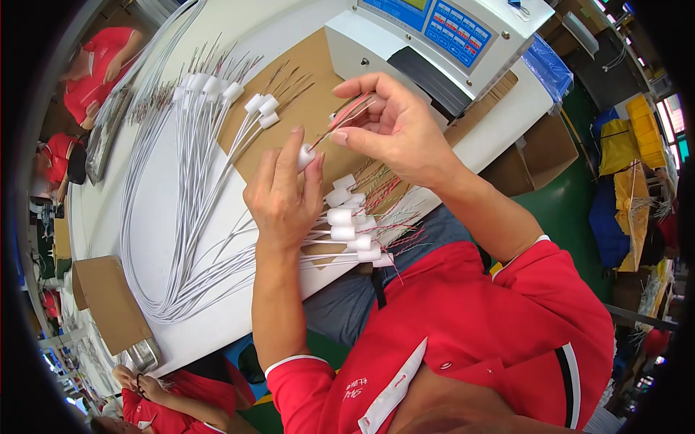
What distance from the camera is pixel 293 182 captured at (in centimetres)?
21.2

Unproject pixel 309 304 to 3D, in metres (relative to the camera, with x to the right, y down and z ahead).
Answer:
(-0.102, 0.210, 0.472)

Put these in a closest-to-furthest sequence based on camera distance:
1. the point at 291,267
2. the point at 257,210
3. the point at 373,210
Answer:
the point at 257,210 < the point at 291,267 < the point at 373,210

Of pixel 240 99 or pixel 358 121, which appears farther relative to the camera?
pixel 240 99

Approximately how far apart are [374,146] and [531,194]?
108.8 centimetres

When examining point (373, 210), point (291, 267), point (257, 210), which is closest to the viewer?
point (257, 210)

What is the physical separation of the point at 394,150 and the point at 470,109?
28.0 cm

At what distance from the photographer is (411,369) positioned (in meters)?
0.203

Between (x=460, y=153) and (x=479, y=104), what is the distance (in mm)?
118

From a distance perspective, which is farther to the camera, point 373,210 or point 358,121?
point 373,210

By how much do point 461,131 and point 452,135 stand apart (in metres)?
0.024

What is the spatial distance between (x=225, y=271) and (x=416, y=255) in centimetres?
39.2

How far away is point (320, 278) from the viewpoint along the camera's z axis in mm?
346

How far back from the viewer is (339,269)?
1.137 feet

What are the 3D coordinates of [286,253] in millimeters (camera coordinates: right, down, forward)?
(-84, 51, 264)

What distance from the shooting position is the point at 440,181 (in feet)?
0.622

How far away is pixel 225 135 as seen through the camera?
0.364 metres

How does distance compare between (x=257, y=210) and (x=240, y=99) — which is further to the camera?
(x=240, y=99)

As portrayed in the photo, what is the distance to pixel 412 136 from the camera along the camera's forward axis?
0.591 feet

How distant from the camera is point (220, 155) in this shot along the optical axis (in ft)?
1.190

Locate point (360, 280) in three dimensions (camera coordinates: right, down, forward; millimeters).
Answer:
(14, 170, 539)

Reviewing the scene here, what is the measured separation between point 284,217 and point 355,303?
1.173 feet

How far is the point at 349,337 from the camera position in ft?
1.576
